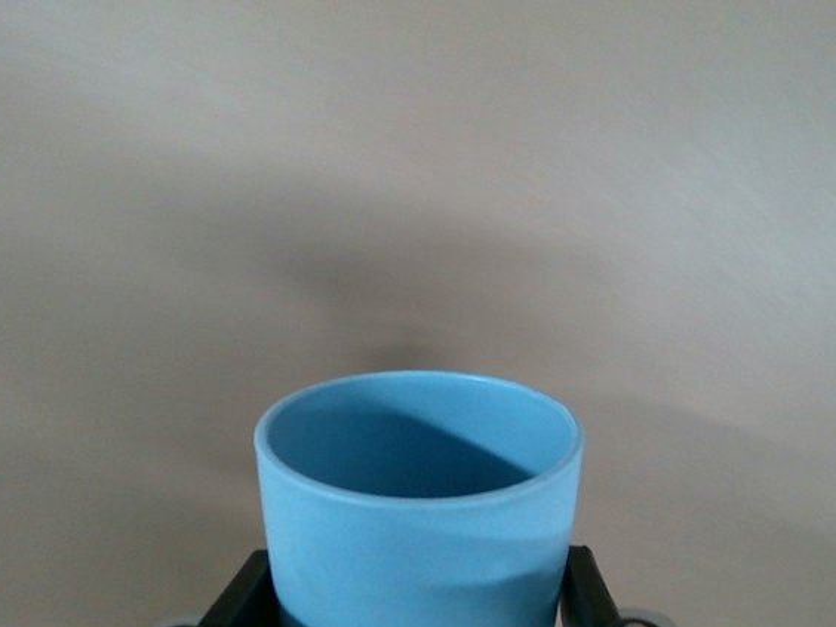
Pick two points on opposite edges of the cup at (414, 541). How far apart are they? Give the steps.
Actual size ≈ 6.7 cm
Endpoints: (267, 541), (568, 541)
Size in the image = 568 − 267 = 301 px
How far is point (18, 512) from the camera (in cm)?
31.7
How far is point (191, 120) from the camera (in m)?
0.26
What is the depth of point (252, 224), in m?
0.26
